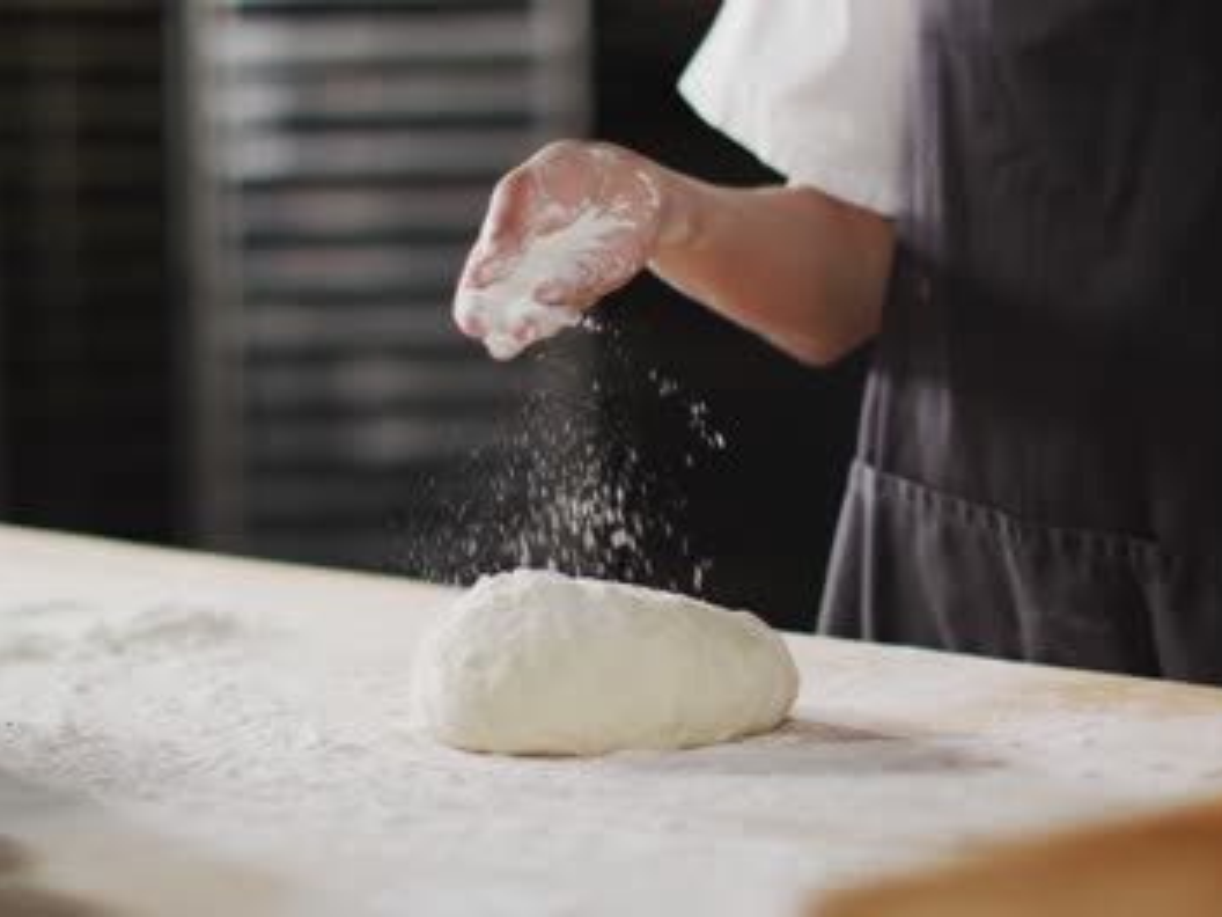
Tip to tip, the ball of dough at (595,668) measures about 0.23 metres.
